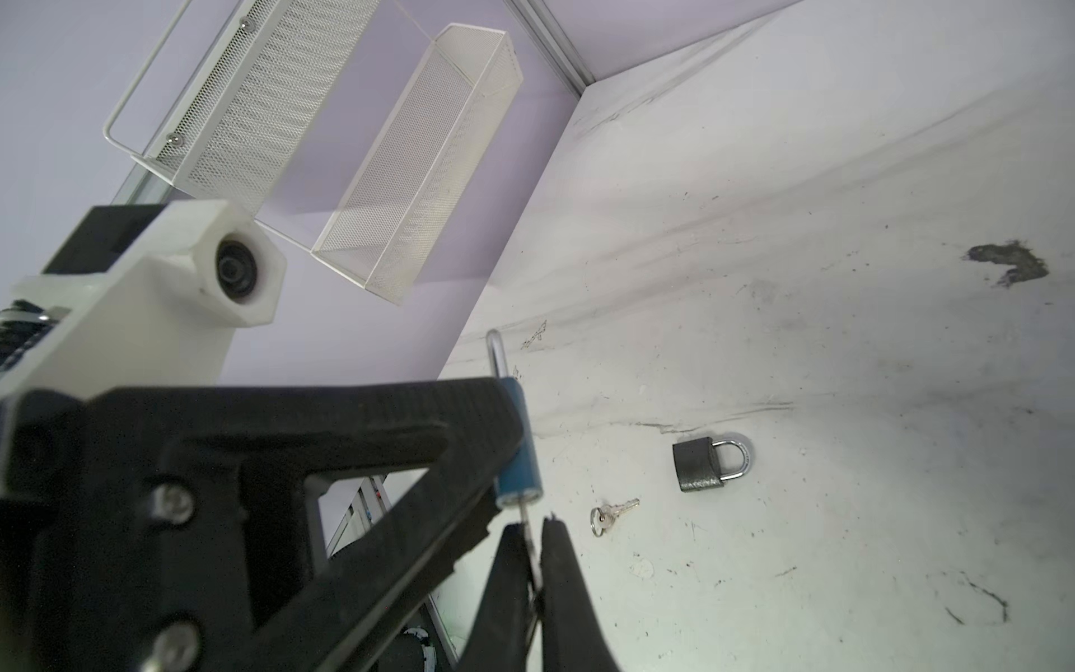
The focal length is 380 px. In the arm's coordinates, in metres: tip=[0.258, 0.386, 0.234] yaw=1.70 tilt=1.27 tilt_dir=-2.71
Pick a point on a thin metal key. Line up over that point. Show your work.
Thin metal key: at (525, 518)
Spot straight below the gripper: (526, 540)
Gap right in the image ≈ 0.006 m
Gap up in the image ≈ 0.002 m
Image right, in the arm's axes = (cos(yaw), sin(yaw)) = (cos(1.70), sin(1.70)) = (-0.129, 0.992)
Image up, in the arm's axes = (-sin(yaw), cos(yaw)) = (-0.992, -0.129)
Move = gap right × image right + gap up × image up = 0.006 × (-0.129, 0.992) + 0.002 × (-0.992, -0.129) = (-0.003, 0.006) m
Goal = tip + move = (0.258, 0.386) + (-0.003, 0.006) = (0.255, 0.392) m
Length of the move = √((-0.003)² + 0.006²) = 0.007 m
Lined up already (within 0.02 m)? 0.007 < 0.02, so yes
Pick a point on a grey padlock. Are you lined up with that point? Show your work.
Grey padlock: at (700, 465)
Spot straight below the gripper: (526, 540)
Gap right in the image ≈ -0.021 m (as if seen from straight overhead; perspective puts the point's pixel right of the landing spot)
Gap up in the image ≈ 0.074 m
Image right, in the arm's axes = (cos(yaw), sin(yaw)) = (cos(1.70), sin(1.70)) = (-0.129, 0.992)
Image up, in the arm's axes = (-sin(yaw), cos(yaw)) = (-0.992, -0.129)
Move = gap right × image right + gap up × image up = -0.021 × (-0.129, 0.992) + 0.074 × (-0.992, -0.129) = (-0.071, -0.030) m
Goal = tip + move = (0.258, 0.386) + (-0.071, -0.030) = (0.187, 0.356) m
Length of the move = √((-0.071)² + (-0.030)²) = 0.077 m
Lined up (within 0.02 m)? 0.077 ≥ 0.02, so no
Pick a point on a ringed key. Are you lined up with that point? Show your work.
Ringed key: at (611, 516)
Spot straight below the gripper: (526, 540)
Gap right in the image ≈ -0.106 m (as if seen from straight overhead; perspective puts the point's pixel right of the landing spot)
Gap up in the image ≈ 0.060 m
Image right, in the arm's axes = (cos(yaw), sin(yaw)) = (cos(1.70), sin(1.70)) = (-0.129, 0.992)
Image up, in the arm's axes = (-sin(yaw), cos(yaw)) = (-0.992, -0.129)
Move = gap right × image right + gap up × image up = -0.106 × (-0.129, 0.992) + 0.060 × (-0.992, -0.129) = (-0.046, -0.113) m
Goal = tip + move = (0.258, 0.386) + (-0.046, -0.113) = (0.212, 0.273) m
Length of the move = √((-0.046)² + (-0.113)²) = 0.122 m
Lined up (within 0.02 m)? 0.122 ≥ 0.02, so no
